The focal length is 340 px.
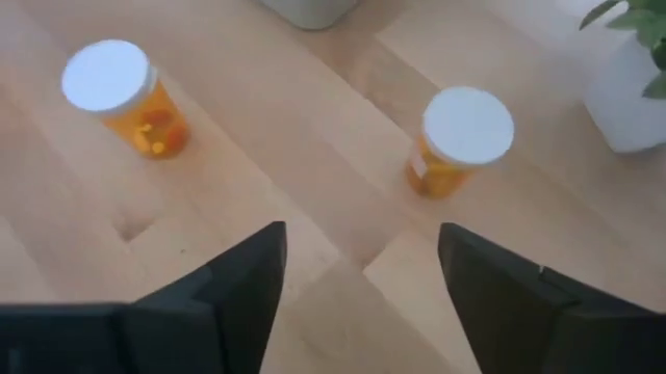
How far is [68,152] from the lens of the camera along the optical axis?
0.784ft

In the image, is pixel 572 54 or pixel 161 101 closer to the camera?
pixel 161 101

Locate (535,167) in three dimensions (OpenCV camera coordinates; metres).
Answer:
(0.145, -0.014, 0.236)

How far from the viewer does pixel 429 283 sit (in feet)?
0.674

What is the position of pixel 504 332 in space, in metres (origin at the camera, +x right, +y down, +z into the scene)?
(0.038, 0.032, 0.073)

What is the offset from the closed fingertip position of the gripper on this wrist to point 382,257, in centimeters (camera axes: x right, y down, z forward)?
(2.2, 2.5, 10.2)

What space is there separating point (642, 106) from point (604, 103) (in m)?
0.024

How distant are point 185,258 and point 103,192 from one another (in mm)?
77

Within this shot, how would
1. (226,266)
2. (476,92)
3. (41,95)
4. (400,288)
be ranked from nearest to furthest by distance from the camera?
(226,266) → (476,92) → (400,288) → (41,95)

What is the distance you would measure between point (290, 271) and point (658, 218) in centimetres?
24.6

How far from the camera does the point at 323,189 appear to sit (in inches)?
9.01

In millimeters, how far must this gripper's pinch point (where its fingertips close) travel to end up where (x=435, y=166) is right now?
95

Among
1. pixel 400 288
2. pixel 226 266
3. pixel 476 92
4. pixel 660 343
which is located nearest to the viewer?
pixel 660 343

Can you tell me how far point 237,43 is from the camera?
0.278m

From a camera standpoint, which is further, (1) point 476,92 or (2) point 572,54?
(2) point 572,54

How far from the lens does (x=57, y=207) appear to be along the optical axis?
22.3cm

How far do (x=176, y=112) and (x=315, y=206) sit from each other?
11.1 centimetres

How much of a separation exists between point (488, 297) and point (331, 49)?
0.244 metres

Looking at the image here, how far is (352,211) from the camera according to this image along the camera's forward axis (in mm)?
223

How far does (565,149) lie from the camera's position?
0.242 metres

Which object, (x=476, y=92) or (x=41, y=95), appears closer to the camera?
(x=476, y=92)

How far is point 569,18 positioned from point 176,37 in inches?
13.41

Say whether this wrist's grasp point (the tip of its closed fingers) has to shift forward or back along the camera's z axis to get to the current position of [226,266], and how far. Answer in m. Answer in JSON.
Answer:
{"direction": "back", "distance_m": 0.036}

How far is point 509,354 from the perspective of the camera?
71mm

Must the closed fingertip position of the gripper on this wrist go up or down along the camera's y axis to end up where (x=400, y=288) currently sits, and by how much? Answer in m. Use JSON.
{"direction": "down", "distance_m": 0.043}

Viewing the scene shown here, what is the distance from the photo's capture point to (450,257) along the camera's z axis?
0.319 ft

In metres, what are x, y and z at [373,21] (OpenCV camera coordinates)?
(0.037, -0.143, 0.287)
